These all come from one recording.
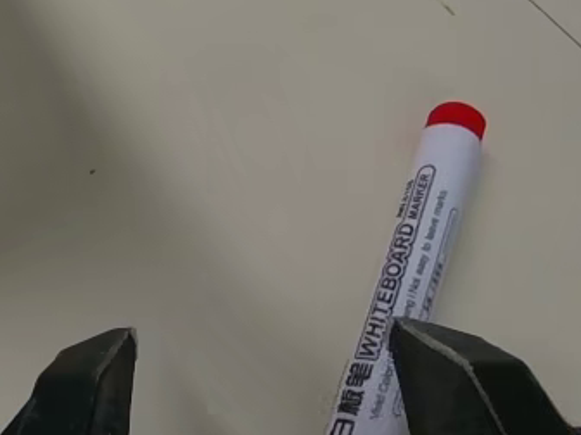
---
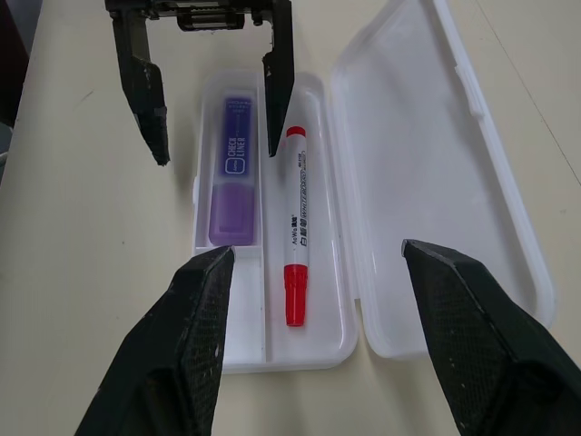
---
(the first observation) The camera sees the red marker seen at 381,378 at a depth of 14 centimetres.
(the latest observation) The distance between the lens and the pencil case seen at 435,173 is 17 centimetres.
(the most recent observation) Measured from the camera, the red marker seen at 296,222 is 21 centimetres away.
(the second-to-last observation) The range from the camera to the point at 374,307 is 15 centimetres.
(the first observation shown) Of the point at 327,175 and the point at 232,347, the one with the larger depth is the point at 327,175.
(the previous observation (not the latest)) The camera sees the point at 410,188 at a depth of 17 centimetres.
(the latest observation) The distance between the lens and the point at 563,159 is 28 centimetres.
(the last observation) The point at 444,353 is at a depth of 8 centimetres.
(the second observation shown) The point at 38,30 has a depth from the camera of 27 centimetres.
